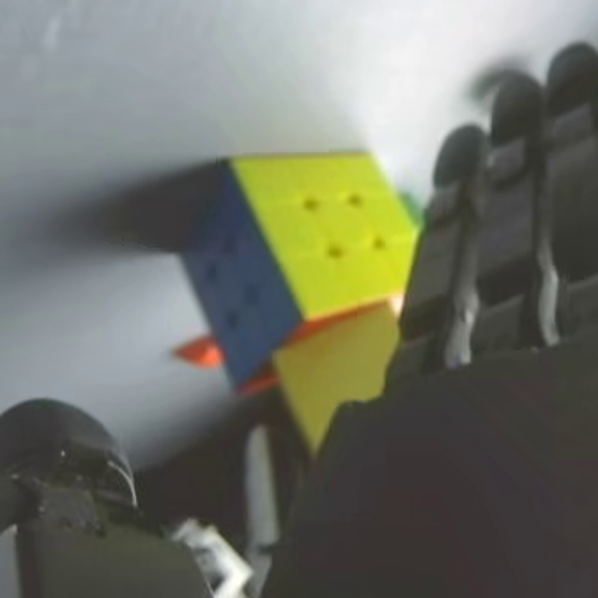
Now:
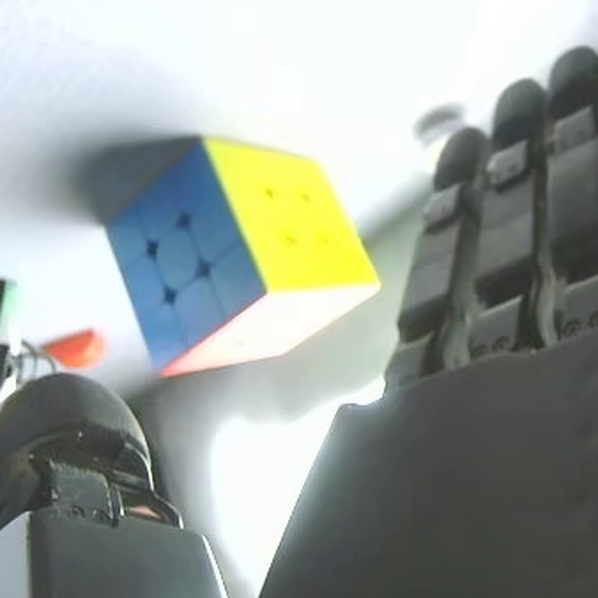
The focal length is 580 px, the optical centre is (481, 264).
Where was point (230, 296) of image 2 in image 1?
[276, 321]
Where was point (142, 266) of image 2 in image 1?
[208, 290]
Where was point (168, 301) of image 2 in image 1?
[231, 324]
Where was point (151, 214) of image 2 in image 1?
[206, 239]
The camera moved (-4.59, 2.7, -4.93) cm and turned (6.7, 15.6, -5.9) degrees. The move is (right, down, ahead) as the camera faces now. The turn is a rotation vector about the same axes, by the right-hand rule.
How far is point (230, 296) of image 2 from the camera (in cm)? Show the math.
In image 1: (276, 321)
Lens distortion: small
Without the rotation = (276, 321) rotated by (-6.7, -15.6, 5.9) degrees = (58, 371)
Parallax in x = 58 − 230 = -172 px
Pixels from centre = 58 − 481 = -423 px
Depth = (focal length × move right − pixels from centre × move ahead) / parallax = (580 × (-4.59) − (-423) × (-4.93)) / (-172) = (-2662.2 − 2085.39) / (-172) = -4747.59 / (-172) = 27.6 cm
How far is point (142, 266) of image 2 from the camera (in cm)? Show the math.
In image 1: (208, 290)
Lens distortion: small
Without the rotation = (208, 290) rotated by (-6.7, -15.6, 5.9) degrees = (-30, 327)
Parallax in x = -30 − 142 = -172 px
Pixels from centre = -30 − 481 = -511 px
Depth = (focal length × move right − pixels from centre × move ahead) / parallax = (580 × (-4.59) − (-511) × (-4.93)) / (-172) = (-2662.2 − 2519.23) / (-172) = -5181.43 / (-172) = 30.1 cm
